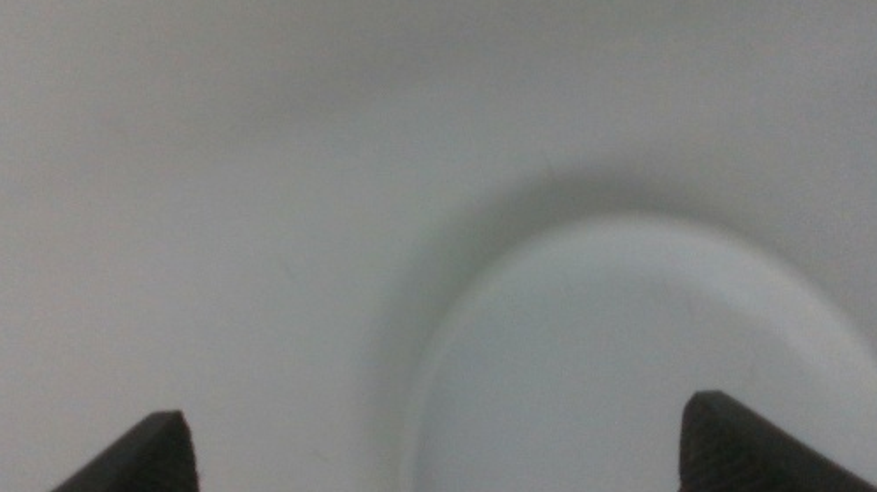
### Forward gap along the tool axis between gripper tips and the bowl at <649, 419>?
6.0 in

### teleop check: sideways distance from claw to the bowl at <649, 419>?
3.2 in to the right

